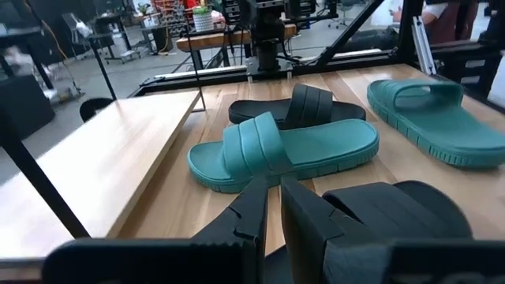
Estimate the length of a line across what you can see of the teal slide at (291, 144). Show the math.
True span ≈ 25.2 cm
Opposite edges: (189, 166), (373, 127)
Span in pixels = √((373 - 189)² + (166 - 127)²) = 188 px
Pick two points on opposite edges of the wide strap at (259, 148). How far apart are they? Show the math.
True span ≈ 7.5 cm
Opposite edges: (224, 162), (281, 140)
Span in pixels = √((281 - 224)² + (162 - 140)²) = 61 px
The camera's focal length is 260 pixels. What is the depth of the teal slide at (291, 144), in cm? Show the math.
Depth = focal length · true span / span in pixels = 260 · 25.2 / 188 = 34.9 cm
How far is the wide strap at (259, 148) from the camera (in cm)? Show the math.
Depth = focal length · true span / span in pixels = 260 · 7.5 / 61 = 32.0 cm
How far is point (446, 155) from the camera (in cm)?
31.1
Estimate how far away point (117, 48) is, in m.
5.48
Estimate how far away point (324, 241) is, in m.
0.06
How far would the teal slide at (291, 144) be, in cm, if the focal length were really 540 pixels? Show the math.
Depth = focal length · true span / span in pixels = 540 · 25.2 / 188 = 72.4 cm
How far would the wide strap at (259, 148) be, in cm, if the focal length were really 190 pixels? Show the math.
Depth = focal length · true span / span in pixels = 190 · 7.5 / 61 = 23.4 cm
